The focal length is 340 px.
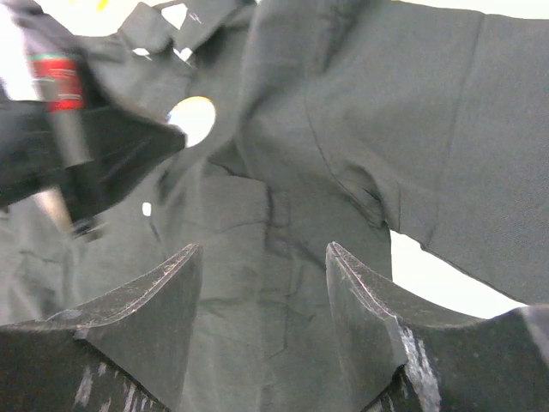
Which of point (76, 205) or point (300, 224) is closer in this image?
point (76, 205)

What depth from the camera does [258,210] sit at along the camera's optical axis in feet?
0.810

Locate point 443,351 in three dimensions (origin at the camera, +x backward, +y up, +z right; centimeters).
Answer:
(-4.8, -2.1, 2.4)

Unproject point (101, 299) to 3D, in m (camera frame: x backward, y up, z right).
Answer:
(-0.088, -0.024, -0.046)

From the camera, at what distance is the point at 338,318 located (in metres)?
0.119

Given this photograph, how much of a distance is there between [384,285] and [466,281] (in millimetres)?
139

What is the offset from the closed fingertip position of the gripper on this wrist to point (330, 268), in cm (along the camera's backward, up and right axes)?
(1.5, -0.4, 2.8)

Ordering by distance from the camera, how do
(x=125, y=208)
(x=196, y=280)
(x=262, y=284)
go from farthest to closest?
1. (x=125, y=208)
2. (x=262, y=284)
3. (x=196, y=280)

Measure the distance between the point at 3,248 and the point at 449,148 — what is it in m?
0.517

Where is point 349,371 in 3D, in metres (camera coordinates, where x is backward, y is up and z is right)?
(-0.102, -0.050, 0.022)

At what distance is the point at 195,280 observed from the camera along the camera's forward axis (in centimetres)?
13.3

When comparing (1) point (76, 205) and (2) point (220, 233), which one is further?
(2) point (220, 233)

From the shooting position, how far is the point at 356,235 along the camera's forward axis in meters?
0.233

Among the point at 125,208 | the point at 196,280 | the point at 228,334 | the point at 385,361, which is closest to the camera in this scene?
the point at 385,361

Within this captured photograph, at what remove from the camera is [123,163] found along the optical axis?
0.643 ft

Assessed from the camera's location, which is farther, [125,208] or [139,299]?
[125,208]

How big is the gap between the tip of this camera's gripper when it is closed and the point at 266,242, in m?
0.088

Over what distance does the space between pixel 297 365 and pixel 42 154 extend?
7.83 inches

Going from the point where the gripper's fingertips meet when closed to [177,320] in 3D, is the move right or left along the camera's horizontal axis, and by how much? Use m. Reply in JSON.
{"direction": "left", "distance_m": 0.026}

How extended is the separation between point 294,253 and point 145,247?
149mm

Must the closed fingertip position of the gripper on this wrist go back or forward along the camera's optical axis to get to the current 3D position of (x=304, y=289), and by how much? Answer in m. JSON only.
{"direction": "forward", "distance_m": 0.076}

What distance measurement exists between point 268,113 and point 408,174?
118 mm

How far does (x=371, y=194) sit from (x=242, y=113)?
119mm

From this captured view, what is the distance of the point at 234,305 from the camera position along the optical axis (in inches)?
10.25

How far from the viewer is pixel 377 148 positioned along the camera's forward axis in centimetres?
23.4

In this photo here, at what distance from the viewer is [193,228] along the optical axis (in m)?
0.264

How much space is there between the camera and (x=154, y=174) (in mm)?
308
